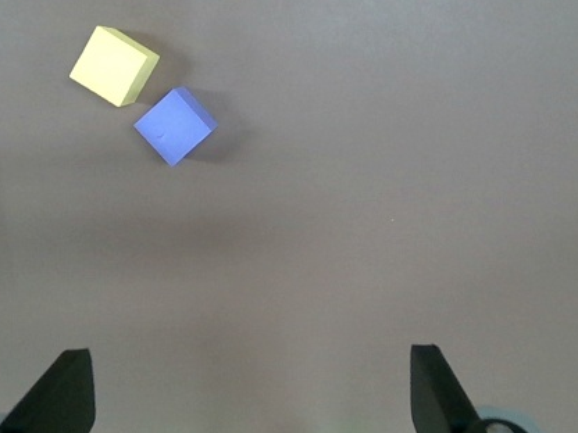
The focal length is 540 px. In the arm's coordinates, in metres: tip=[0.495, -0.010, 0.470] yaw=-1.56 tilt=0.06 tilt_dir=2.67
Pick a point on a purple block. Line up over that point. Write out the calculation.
Purple block: pixel (178, 122)
Going straight down, the gripper lands at: (285, 143)
Gap right in the picture ≈ -0.111 m
Gap up in the picture ≈ 0.033 m
Picture right, in the arm's axes = (cos(yaw), sin(yaw)) = (cos(-1.56), sin(-1.56)) = (0.011, -1.000)
Picture up, in the arm's axes = (-sin(yaw), cos(yaw)) = (1.000, 0.011)
Move = gap right × picture right + gap up × picture up = -0.111 × (0.011, -1.000) + 0.033 × (1.000, 0.011) = (0.032, 0.111) m
Target = tip + move = (0.495, -0.010) + (0.032, 0.111) = (0.527, 0.101) m
Length of the move = √(0.032² + 0.111²) = 0.116 m
Already lined up (within 0.02 m)? 0.116 ≥ 0.02, so no
